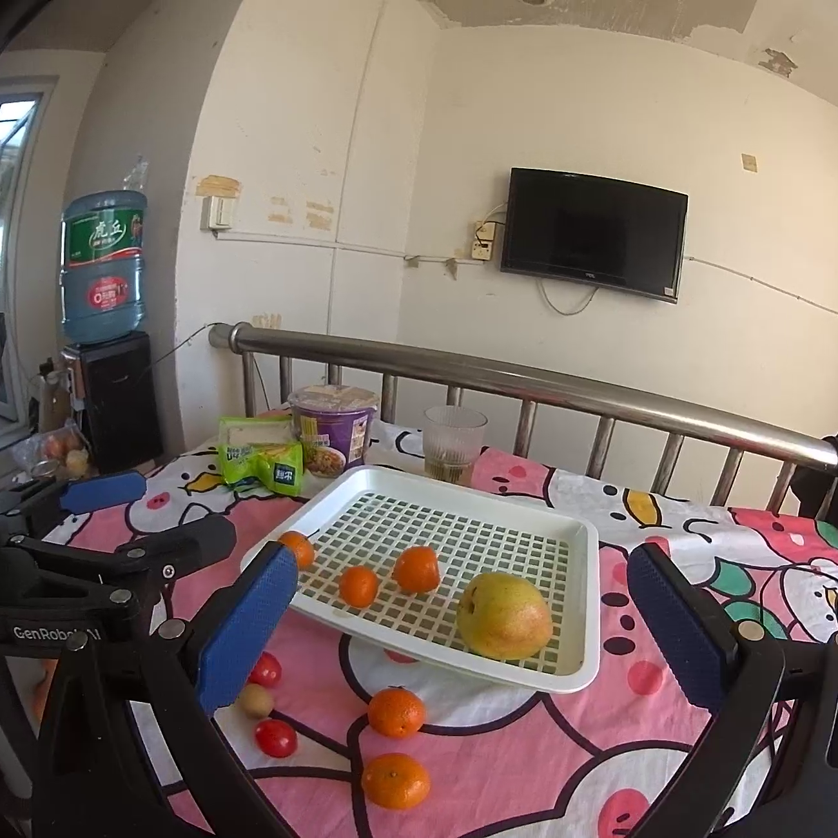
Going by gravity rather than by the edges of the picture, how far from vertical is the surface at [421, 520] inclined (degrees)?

Approximately 89 deg

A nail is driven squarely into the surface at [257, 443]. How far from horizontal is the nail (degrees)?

Approximately 87 deg

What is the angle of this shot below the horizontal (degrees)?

Approximately 21 deg

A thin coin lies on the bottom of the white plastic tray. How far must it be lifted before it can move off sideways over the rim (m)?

Approximately 0.028 m

